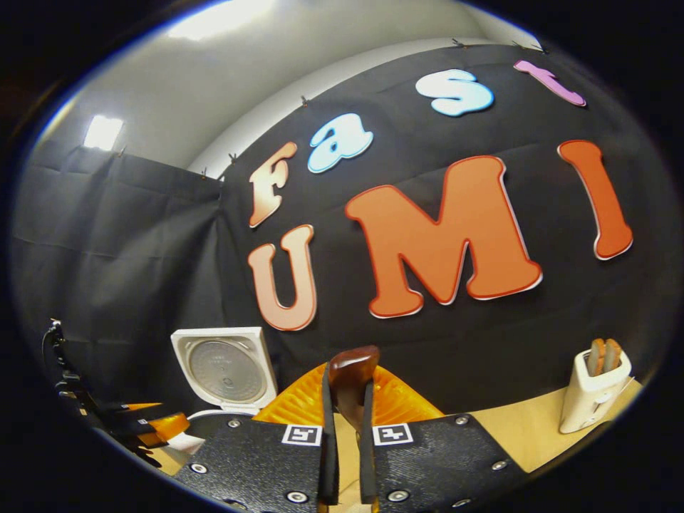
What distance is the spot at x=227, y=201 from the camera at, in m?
The camera is 0.504 m from the spot at x=227, y=201.

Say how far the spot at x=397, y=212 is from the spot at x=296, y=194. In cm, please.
They're about 18.3 cm apart.

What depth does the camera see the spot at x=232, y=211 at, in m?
Estimated at 0.472 m.

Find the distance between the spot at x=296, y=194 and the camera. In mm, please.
Close to 371 mm.

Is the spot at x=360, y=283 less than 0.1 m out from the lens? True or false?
false

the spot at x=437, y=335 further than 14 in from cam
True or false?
false

